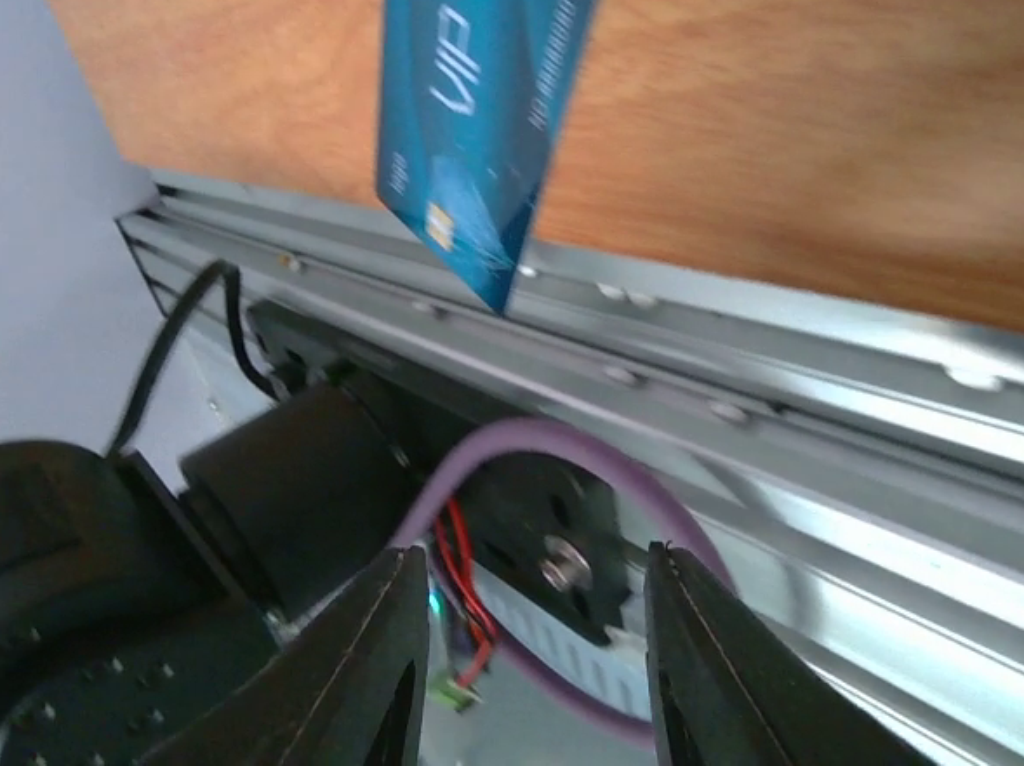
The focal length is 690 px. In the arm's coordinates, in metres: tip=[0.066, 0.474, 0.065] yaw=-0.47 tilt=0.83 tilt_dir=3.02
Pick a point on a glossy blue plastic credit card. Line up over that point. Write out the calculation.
Glossy blue plastic credit card: at (489, 9)
Spot straight below the gripper: (804, 349)
Gap right in the image ≈ -0.067 m
Gap up in the image ≈ 0.053 m
Image right, in the arm's axes = (cos(yaw), sin(yaw)) = (cos(-0.47), sin(-0.47)) = (0.892, -0.453)
Image up, in the arm's axes = (-sin(yaw), cos(yaw)) = (0.453, 0.892)
Move = gap right × image right + gap up × image up = -0.067 × (0.892, -0.453) + 0.053 × (0.453, 0.892) = (-0.036, 0.078) m
Goal = tip + move = (0.066, 0.474) + (-0.036, 0.078) = (0.030, 0.552) m
Length of the move = √((-0.036)² + 0.078²) = 0.086 m
Already lined up (within 0.02 m)? 0.086 ≥ 0.02, so no
